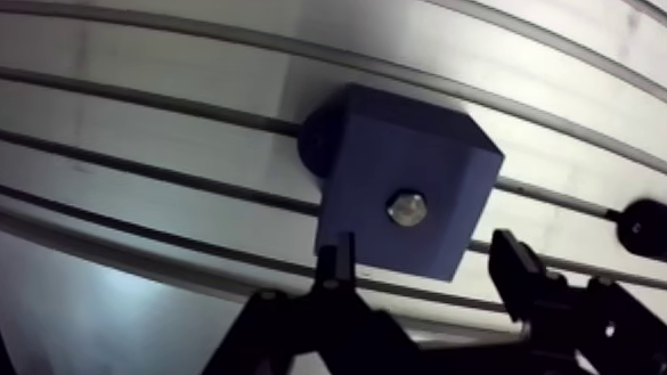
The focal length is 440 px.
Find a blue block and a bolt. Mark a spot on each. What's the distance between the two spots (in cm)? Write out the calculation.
Blue block: pixel (374, 154), depth ≈ 19.4 cm
Bolt: pixel (406, 208), depth ≈ 20.3 cm
Difference in the image plane ≈ 2.8 cm
Depth difference = 20.3 - 19.4 = 0.9 cm
Total distance = √(difference in the image plane² + depth difference²) = √(2.8² + 0.9²) = 2.9 cm
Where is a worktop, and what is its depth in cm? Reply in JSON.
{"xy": [140, 125], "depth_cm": 25.9}
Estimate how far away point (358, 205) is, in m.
0.205
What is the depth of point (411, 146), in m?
0.192
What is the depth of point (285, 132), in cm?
26.6
